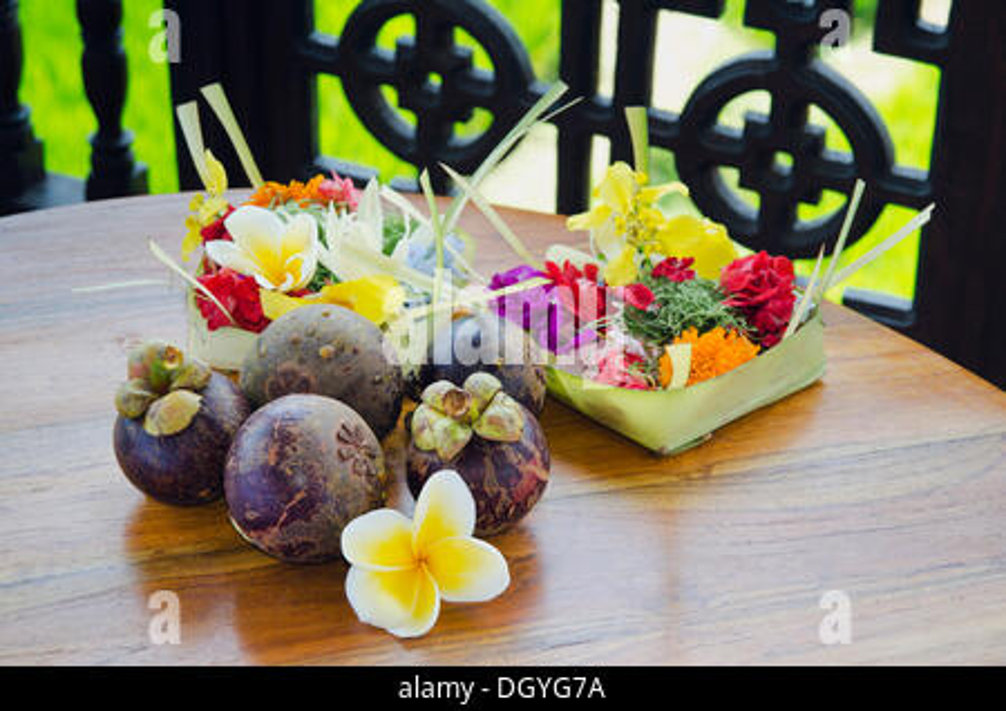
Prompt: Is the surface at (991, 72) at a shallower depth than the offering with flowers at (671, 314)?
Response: no

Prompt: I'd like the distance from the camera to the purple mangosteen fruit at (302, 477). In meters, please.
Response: 0.812 m

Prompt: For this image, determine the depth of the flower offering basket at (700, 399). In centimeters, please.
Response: 91.9 cm

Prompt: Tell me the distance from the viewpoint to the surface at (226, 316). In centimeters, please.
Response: 96.1 cm

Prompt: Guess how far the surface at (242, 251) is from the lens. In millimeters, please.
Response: 966 mm

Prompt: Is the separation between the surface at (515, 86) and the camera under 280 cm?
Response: yes

